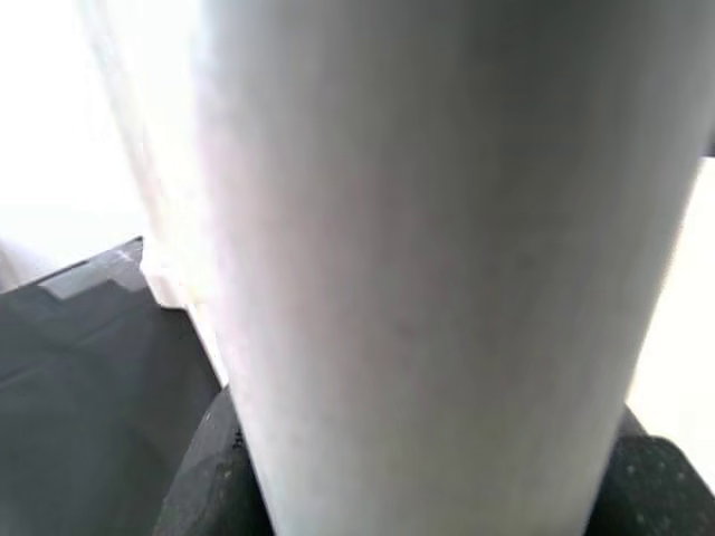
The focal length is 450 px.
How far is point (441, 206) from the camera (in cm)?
4.1
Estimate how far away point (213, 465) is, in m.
0.063
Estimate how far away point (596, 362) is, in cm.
5.2
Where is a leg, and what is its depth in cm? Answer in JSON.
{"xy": [447, 269], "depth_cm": 4.4}
